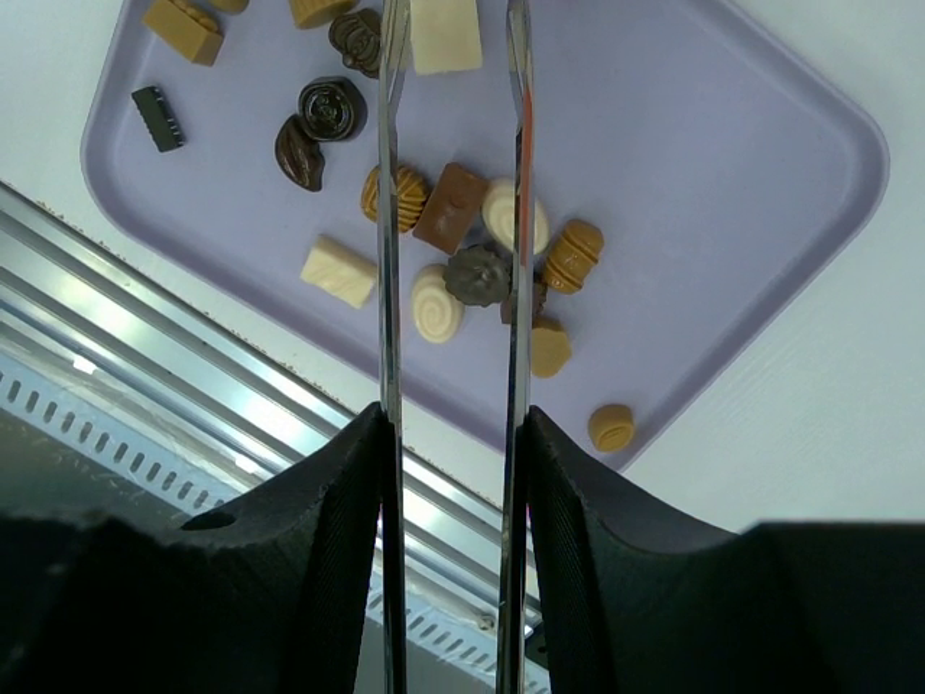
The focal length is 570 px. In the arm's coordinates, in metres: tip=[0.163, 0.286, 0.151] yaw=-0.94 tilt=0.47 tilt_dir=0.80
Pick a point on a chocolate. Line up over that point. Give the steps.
Chocolate: at (454, 203)
Going straight down, the gripper lands at: (480, 284)
Error right in the image ≈ -0.011 m
Error up in the image ≈ 0.035 m
Image right, in the arm's axes = (cos(yaw), sin(yaw)) = (cos(-0.94), sin(-0.94)) = (0.590, -0.808)
Image up, in the arm's axes = (-sin(yaw), cos(yaw)) = (0.808, 0.590)
Move = error right · image right + error up · image up = -0.011 · (0.590, -0.808) + 0.035 · (0.808, 0.590) = (0.022, 0.030) m
Goal = tip + move = (0.163, 0.286) + (0.022, 0.030) = (0.185, 0.316) m
Distance to move = √(0.022² + 0.030²) = 0.037 m
Already lined up (within 0.02 m)? 0.037 ≥ 0.02, so no
